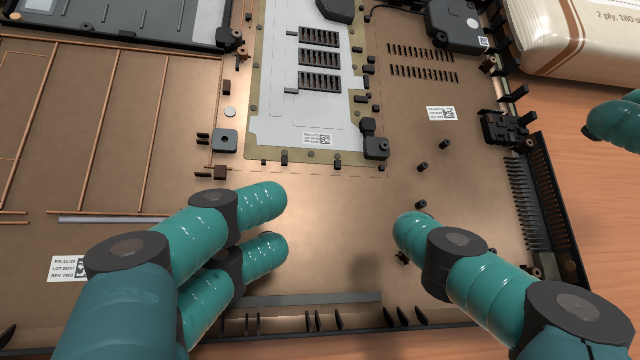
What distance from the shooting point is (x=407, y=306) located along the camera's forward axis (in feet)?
0.532

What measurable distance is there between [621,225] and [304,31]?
25.8cm

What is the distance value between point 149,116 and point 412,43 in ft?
0.609

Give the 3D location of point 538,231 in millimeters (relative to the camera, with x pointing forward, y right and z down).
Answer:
(195, 138, 33)

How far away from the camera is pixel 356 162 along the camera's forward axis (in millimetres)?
184

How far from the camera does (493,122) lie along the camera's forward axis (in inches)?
8.28

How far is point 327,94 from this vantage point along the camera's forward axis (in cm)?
19.6

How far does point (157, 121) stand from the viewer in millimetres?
167

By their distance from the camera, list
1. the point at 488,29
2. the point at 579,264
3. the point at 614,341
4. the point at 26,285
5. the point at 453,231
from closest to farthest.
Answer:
the point at 614,341, the point at 453,231, the point at 26,285, the point at 579,264, the point at 488,29

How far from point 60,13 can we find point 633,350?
0.388 m

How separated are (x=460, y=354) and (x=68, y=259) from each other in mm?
195

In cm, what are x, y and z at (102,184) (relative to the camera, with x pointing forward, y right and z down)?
(15.1, -10.6, 0.2)

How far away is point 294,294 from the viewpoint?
150 mm

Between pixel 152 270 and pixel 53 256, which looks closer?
pixel 152 270

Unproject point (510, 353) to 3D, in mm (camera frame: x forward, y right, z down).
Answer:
(80, 49, 45)

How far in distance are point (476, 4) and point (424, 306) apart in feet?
0.789

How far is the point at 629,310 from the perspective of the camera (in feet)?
0.636

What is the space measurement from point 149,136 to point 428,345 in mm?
183

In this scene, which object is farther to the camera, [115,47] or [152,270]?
[115,47]

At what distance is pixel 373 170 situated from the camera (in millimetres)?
186

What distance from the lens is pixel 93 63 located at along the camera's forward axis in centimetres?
17.1

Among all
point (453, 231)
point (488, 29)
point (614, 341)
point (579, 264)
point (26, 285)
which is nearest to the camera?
point (614, 341)

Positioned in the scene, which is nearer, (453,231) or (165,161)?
(453,231)
